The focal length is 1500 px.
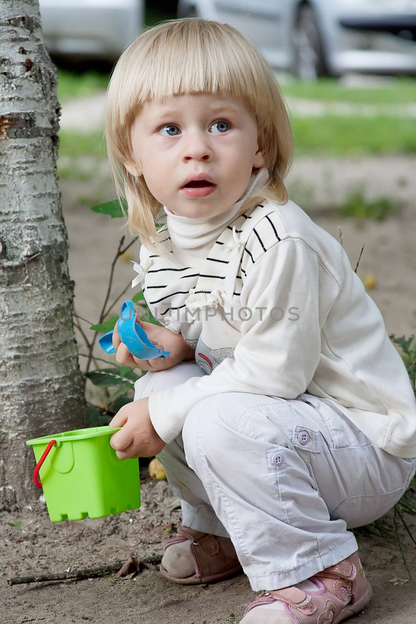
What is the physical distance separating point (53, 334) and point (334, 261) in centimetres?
121

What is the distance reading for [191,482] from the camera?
138 inches

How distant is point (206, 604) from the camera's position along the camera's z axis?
136 inches

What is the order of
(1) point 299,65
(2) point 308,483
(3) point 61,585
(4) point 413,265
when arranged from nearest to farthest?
(2) point 308,483, (3) point 61,585, (4) point 413,265, (1) point 299,65

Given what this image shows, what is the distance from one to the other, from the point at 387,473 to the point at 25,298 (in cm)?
125

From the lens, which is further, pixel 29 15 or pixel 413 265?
pixel 413 265

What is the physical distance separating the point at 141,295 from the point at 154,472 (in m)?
0.54

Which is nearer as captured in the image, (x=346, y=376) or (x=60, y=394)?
(x=346, y=376)

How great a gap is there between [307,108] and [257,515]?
14.3 meters

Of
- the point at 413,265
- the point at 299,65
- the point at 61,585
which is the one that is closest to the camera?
the point at 61,585

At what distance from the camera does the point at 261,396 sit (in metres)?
3.13

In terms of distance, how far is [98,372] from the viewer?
4.54 m

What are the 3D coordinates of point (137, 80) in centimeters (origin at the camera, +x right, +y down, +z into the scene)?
(-15, -50, 321)

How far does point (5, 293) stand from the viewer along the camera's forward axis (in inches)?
159

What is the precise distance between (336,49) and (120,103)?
1789 cm

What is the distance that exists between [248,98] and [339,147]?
35.2ft

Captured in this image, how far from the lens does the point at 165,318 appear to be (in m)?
3.71

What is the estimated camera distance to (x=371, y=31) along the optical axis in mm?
20531

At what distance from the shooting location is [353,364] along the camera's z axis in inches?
127

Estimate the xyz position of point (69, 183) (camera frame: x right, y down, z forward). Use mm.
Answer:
(-1078, -997, 11664)

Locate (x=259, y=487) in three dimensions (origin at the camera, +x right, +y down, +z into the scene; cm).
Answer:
(10, 35, 300)

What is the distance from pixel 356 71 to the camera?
22.0 meters

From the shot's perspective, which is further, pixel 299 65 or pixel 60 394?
pixel 299 65
